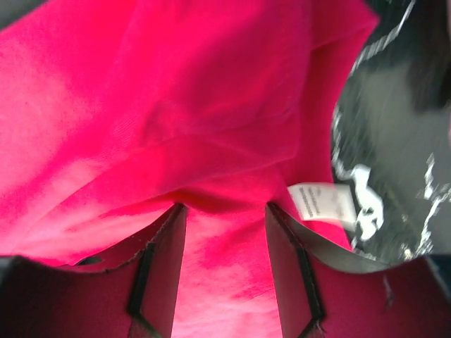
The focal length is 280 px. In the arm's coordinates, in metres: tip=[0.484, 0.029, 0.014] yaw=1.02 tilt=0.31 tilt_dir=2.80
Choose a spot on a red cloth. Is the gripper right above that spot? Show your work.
Red cloth: pixel (143, 105)
Where the gripper would land: (225, 207)
Offset right in the image ≈ -0.033 m
Offset up in the image ≈ 0.058 m
Image right, in the arm's axes = (cos(yaw), sin(yaw)) = (cos(1.02), sin(1.02)) = (0.523, 0.852)
Image up, in the arm's axes = (-sin(yaw), cos(yaw)) = (-0.852, 0.523)
Move = offset right · image right + offset up · image up = -0.033 · (0.523, 0.852) + 0.058 · (-0.852, 0.523) = (-0.067, 0.002) m
New position = tip + move = (0.484, 0.029) + (-0.067, 0.002) = (0.417, 0.031) m
Length of the move = √((-0.067)² + 0.002²) = 0.067 m
Lined up (within 0.02 m)? 0.067 ≥ 0.02, so no
